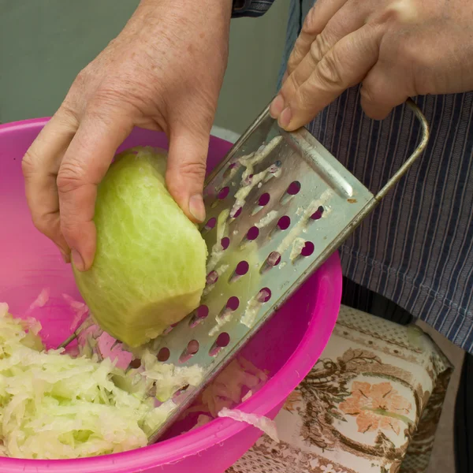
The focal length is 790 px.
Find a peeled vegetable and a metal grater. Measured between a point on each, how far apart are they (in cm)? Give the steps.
Peeled vegetable: pixel (142, 253), depth ≈ 47.3 cm
Metal grater: pixel (265, 239), depth ≈ 49.0 cm
Gap in the image plane ≈ 7.5 cm
Depth gap = 49.0 − 47.3 = 1.7 cm
Total distance = √(gap in the image plane² + depth gap²) = √(7.5² + 1.7²) = 7.7 cm
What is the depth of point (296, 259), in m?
0.474
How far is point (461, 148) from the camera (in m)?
0.535
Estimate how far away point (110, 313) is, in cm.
50.1
